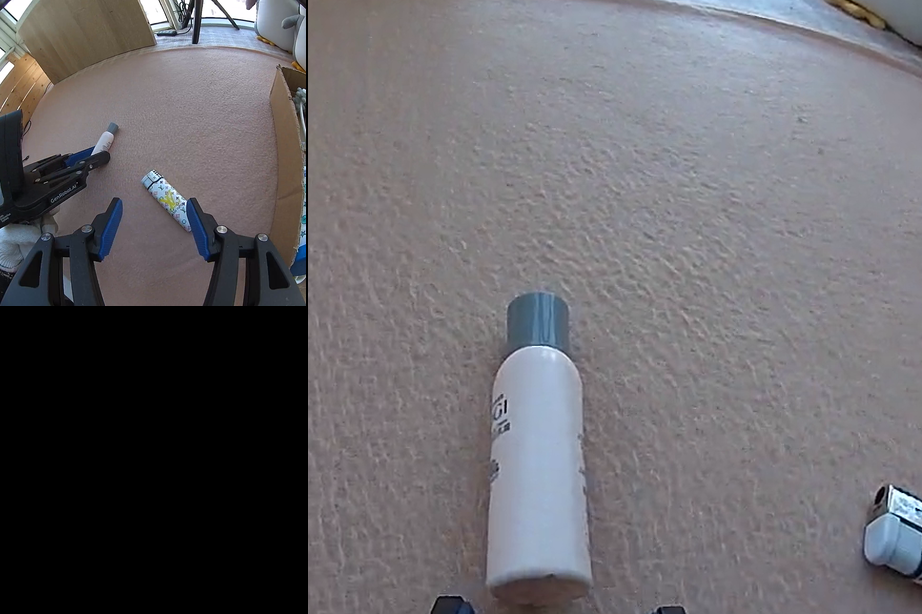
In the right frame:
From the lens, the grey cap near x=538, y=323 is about 152 mm away.
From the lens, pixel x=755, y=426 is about 167 mm away.
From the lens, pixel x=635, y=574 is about 131 mm away.
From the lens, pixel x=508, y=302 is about 173 mm away.
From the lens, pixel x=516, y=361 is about 140 mm away.
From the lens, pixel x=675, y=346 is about 177 mm away.
